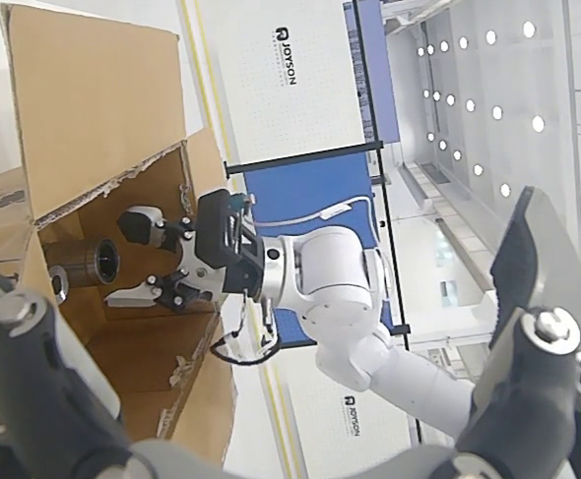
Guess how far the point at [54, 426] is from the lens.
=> Approximately 0.08 meters.
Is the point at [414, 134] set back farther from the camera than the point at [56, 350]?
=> yes
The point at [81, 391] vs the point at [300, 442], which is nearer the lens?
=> The point at [81, 391] is closer to the camera.
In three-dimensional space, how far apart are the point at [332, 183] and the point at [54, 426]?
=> That's roughly 2.58 meters.
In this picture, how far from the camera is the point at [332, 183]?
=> 2.62 meters or so.
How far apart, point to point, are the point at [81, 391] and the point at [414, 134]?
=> Approximately 8.27 meters.
